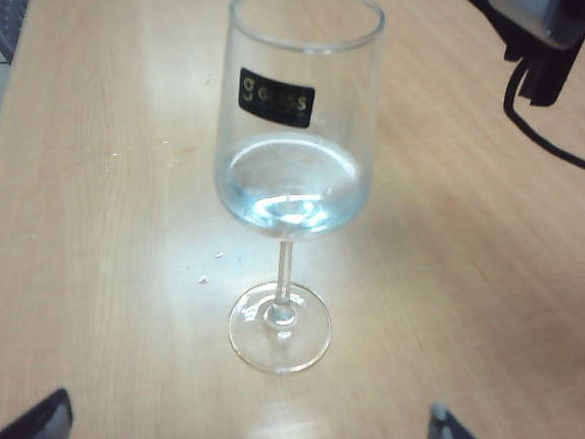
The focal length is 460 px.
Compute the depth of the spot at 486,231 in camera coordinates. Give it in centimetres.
40.7 cm.

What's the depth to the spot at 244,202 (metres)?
0.203 m.

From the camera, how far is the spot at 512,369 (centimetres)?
31.6 cm.

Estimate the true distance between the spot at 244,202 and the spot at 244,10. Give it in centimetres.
7.6 cm.

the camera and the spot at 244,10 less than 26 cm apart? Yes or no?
Yes.

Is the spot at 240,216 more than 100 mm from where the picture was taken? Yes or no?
Yes.

